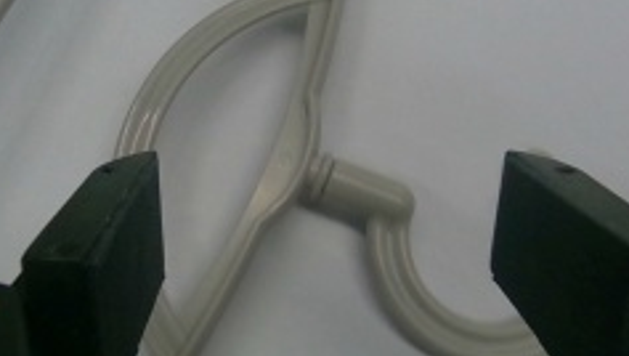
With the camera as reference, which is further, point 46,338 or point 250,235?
point 250,235

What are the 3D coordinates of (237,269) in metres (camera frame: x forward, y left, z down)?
(0.161, 0.022, 0.026)

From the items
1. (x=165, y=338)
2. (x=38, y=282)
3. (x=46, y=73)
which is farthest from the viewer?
(x=46, y=73)

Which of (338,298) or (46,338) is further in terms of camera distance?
(338,298)

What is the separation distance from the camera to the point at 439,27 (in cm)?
18.6

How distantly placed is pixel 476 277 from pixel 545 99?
0.060 metres

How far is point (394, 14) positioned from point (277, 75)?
43 mm

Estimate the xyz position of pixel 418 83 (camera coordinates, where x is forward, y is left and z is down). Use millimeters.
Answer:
(180, -32, -29)

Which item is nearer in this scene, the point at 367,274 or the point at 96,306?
the point at 96,306

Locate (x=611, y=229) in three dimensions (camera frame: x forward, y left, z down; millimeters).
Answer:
(77, -38, 7)

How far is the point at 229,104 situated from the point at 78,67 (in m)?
0.051

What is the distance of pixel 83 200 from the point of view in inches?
3.21

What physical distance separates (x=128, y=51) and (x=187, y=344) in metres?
0.093

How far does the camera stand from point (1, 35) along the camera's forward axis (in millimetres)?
181

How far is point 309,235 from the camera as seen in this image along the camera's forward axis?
6.49 inches

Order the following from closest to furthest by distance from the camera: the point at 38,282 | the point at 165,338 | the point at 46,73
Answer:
the point at 38,282, the point at 165,338, the point at 46,73

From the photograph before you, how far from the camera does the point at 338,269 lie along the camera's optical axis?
162mm

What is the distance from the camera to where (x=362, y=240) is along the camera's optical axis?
6.49 inches

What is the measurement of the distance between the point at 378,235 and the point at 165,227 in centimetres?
6.0

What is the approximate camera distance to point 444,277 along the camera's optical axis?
0.534 ft

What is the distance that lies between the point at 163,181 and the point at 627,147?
13.8 centimetres

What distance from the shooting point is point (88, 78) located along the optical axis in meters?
0.178

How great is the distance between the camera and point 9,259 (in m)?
0.160
